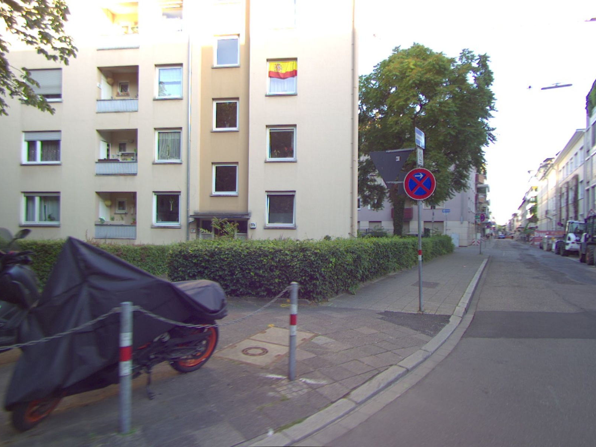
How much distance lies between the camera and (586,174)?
40.3 meters

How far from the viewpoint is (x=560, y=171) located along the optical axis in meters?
56.8

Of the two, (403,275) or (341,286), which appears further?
(403,275)

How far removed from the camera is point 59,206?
55.3 ft

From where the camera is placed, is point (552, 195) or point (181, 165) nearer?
point (181, 165)

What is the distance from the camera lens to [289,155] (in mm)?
15962

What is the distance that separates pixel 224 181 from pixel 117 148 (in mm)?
5521

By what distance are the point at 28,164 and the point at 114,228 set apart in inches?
206

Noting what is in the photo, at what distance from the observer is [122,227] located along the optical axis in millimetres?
16571

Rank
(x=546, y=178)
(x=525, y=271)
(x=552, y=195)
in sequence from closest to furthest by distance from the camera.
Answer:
1. (x=525, y=271)
2. (x=552, y=195)
3. (x=546, y=178)

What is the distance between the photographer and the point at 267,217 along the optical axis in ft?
53.0

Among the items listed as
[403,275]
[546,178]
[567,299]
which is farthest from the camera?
[546,178]

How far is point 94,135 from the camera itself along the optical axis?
1682 centimetres

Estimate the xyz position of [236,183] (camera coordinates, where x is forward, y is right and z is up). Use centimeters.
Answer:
(1639, -277, 170)

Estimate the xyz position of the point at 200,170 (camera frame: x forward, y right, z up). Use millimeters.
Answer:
(16476, -4390, 2324)

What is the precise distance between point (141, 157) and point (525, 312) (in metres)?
15.5

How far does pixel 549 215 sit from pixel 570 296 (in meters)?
70.5

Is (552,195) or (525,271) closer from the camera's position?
(525,271)

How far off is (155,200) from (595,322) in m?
17.0

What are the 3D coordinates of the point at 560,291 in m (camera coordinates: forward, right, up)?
(9.77, 6.87, -1.71)

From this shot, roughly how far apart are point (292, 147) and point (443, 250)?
48.7 feet

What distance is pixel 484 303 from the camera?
27.3ft

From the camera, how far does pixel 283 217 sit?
18.6 meters
